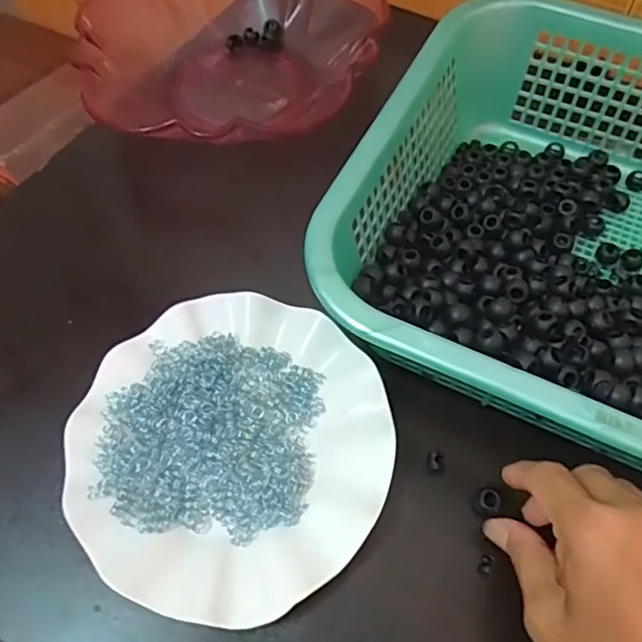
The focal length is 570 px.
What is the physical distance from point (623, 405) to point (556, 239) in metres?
0.14

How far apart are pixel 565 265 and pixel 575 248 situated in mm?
49

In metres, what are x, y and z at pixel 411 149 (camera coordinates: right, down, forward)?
(0.060, -0.114, 0.373)

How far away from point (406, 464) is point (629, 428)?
13.2cm

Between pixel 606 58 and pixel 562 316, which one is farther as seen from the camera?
pixel 606 58

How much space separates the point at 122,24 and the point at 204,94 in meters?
0.10

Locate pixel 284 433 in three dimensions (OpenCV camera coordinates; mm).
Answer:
(-22, 68, 347)

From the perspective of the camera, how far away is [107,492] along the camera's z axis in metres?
0.32

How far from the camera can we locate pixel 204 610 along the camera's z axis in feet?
0.95

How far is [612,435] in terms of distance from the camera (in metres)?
0.25

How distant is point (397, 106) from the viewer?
349 millimetres

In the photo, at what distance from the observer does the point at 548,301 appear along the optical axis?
13.32 inches

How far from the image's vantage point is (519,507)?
31.6 cm

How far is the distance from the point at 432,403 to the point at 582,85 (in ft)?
0.88

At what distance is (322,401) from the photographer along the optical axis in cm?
35.5

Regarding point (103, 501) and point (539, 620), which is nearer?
point (539, 620)

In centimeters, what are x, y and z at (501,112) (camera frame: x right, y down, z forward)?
(14.6, -16.9, 45.4)

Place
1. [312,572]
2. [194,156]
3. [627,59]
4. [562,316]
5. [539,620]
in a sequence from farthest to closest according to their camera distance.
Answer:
[194,156] > [627,59] > [562,316] > [312,572] > [539,620]

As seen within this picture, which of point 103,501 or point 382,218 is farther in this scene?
point 382,218

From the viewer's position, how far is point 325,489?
33.1 cm

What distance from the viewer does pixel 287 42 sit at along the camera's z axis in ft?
1.74

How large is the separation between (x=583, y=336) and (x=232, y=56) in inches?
15.73

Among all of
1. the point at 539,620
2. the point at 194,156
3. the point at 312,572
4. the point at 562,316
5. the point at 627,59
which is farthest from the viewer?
the point at 194,156
